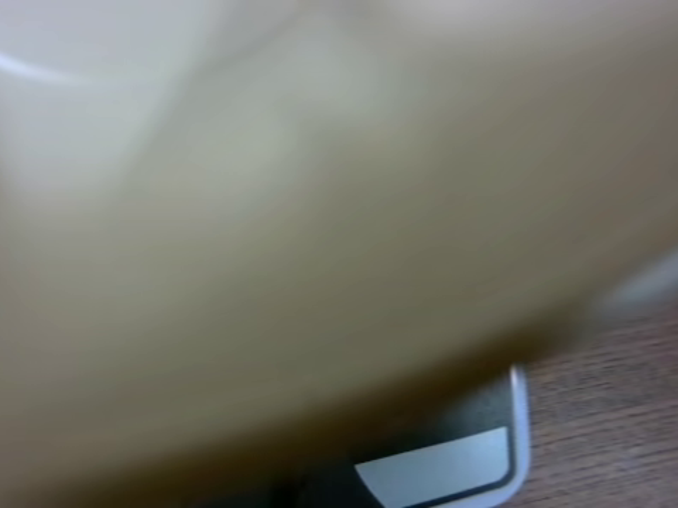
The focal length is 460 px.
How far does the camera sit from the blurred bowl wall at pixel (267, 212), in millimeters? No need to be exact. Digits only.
139
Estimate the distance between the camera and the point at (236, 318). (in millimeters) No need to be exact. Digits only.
130
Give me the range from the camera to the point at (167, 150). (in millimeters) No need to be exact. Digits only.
132
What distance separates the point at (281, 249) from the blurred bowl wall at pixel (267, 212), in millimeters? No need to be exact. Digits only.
12
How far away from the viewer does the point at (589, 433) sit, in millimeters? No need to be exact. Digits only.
147
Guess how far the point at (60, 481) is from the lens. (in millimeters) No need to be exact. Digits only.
112
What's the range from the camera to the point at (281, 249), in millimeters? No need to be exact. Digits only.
138
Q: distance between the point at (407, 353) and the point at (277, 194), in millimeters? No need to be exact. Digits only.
63
